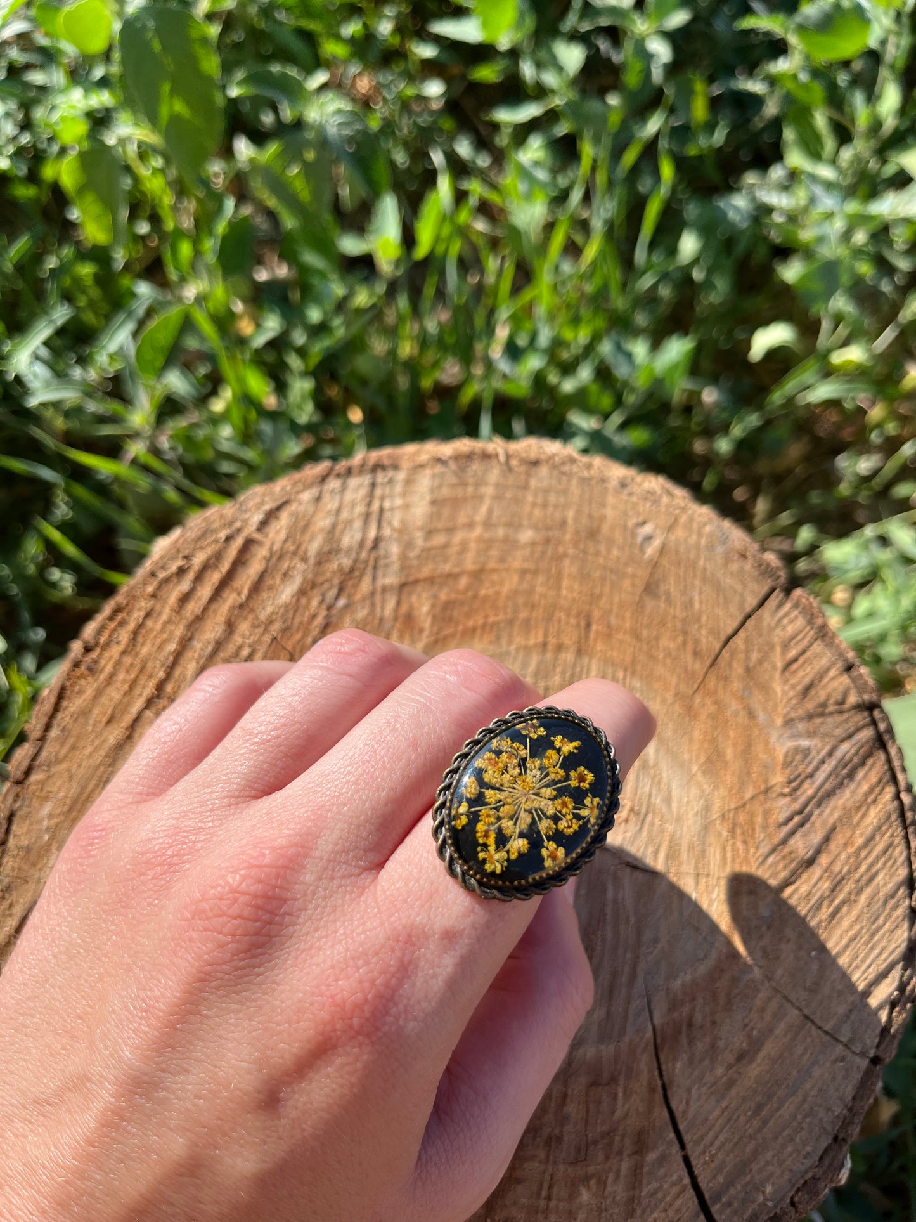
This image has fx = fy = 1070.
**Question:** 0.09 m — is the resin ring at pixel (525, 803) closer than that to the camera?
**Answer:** no

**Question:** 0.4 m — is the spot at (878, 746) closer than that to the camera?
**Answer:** yes

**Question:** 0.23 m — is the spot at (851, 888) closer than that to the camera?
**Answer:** yes

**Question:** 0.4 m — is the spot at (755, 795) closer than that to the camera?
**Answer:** yes

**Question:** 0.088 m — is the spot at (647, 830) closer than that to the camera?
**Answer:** no

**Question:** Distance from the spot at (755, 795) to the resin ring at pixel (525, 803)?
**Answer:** 59 mm

